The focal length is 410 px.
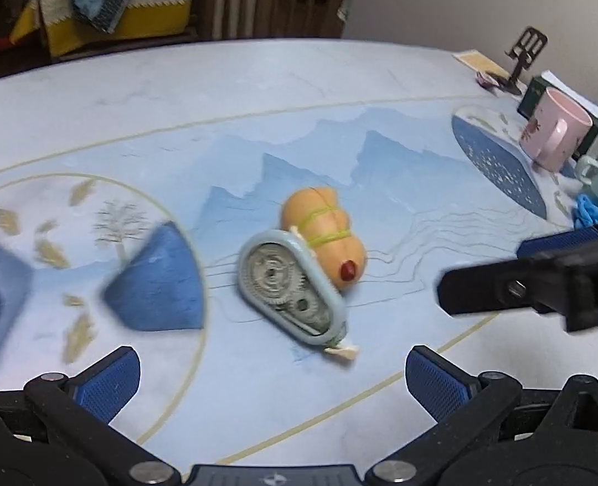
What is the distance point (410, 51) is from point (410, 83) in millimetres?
143

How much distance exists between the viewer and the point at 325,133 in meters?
0.424

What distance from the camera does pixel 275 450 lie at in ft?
0.708

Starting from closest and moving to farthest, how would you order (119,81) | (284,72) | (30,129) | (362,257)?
1. (362,257)
2. (30,129)
3. (119,81)
4. (284,72)

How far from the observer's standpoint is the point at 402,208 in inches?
14.65

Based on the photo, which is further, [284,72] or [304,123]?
[284,72]

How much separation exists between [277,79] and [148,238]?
0.285 metres

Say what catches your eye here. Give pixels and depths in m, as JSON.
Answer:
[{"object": "pale blue correction-tape dispenser", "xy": [289, 295], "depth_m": 0.256}, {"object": "orange toy", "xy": [325, 237], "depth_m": 0.270}, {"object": "table", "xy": [223, 93], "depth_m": 0.433}, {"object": "pink mug", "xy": [555, 137], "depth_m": 0.440}]

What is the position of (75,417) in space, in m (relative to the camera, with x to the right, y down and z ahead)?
(-0.046, 0.036, 0.071)

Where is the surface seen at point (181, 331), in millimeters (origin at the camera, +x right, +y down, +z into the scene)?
(-74, 56, 250)

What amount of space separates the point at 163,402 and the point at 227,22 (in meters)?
1.051

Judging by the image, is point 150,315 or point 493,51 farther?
point 493,51

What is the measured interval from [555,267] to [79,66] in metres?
0.518

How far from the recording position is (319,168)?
38.2 centimetres

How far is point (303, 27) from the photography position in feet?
3.854

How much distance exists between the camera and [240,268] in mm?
267

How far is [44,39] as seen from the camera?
4.724 ft

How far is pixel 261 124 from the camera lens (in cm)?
40.7
